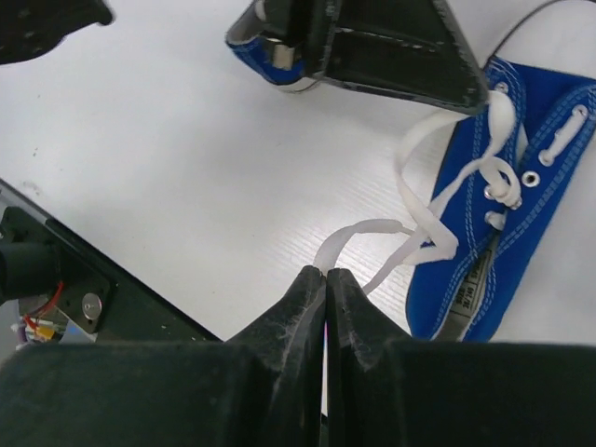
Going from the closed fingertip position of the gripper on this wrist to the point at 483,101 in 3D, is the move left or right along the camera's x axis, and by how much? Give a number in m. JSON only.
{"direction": "right", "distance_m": 0.075}

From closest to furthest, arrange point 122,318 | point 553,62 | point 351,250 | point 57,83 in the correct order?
1. point 553,62
2. point 351,250
3. point 122,318
4. point 57,83

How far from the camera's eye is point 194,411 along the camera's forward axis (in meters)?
0.03

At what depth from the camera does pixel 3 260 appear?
435 mm

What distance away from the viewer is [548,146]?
0.22m

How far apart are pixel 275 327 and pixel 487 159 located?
0.20m

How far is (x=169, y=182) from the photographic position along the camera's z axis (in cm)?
41.9

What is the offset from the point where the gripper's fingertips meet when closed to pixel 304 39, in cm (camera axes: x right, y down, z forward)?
(-0.8, -9.5, 1.9)

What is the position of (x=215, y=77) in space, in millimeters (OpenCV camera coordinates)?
(-78, -140, 391)

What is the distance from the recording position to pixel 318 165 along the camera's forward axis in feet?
1.13

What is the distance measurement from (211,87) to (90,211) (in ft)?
0.68

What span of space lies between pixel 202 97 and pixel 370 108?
0.563 feet

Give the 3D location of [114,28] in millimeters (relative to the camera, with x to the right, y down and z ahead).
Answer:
(-199, -212, 450)

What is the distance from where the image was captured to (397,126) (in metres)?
0.31

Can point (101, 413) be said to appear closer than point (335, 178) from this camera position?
Yes

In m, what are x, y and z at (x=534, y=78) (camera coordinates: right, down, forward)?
(0.144, -0.089, 0.232)

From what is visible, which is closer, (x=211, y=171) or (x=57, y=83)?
(x=211, y=171)

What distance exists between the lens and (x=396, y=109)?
31.2 centimetres

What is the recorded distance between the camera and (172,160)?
417 mm

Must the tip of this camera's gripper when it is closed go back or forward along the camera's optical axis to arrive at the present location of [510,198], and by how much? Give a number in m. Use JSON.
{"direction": "forward", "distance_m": 0.076}

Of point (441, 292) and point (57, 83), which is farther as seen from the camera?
point (57, 83)

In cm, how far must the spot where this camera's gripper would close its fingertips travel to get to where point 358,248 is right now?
18.2

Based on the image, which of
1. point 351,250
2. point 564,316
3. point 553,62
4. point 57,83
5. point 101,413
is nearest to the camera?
point 101,413

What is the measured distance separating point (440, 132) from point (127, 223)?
335 mm

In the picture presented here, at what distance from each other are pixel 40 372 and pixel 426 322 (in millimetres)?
251

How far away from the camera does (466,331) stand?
24.4cm
